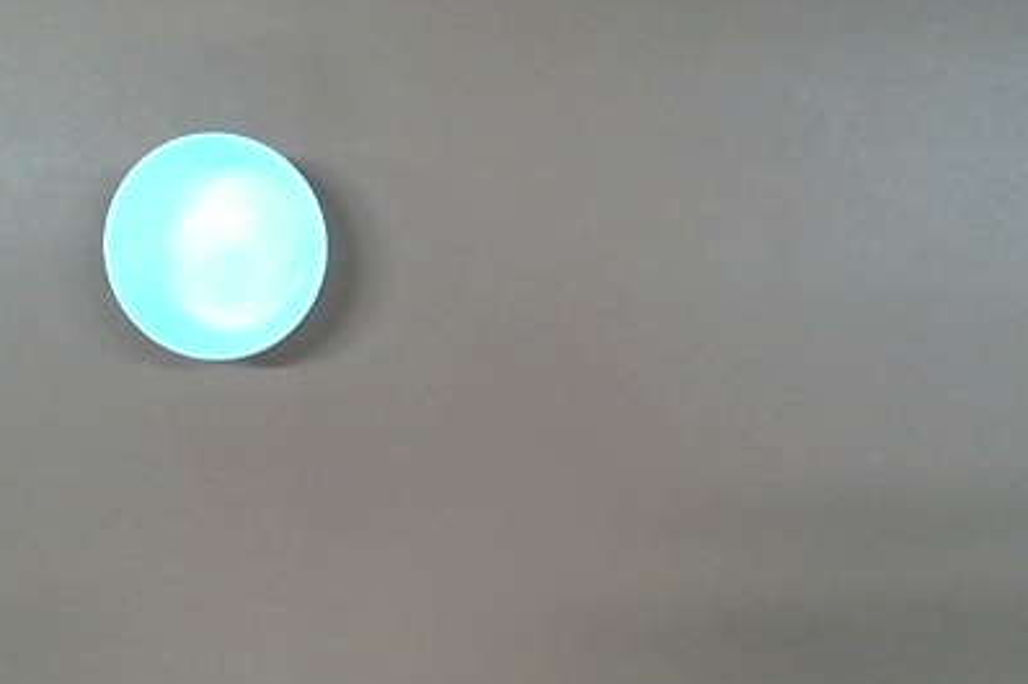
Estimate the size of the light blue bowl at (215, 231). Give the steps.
True span ≈ 12.1 cm
Edge pixels: (135, 166), (296, 327)
Span in the image = √((296 − 135)² + (327 − 166)²) = 228 px
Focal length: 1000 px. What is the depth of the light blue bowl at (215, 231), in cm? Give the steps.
Depth = focal length × true span / span in the image = 1000 × 12.1 / 228 = 53.1 cm
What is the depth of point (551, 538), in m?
0.58
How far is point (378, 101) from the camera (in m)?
0.56
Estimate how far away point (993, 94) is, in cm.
54.3
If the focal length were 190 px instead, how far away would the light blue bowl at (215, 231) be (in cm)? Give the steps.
Depth = focal length × true span / span in the image = 190 × 12.1 / 228 = 10.1 cm
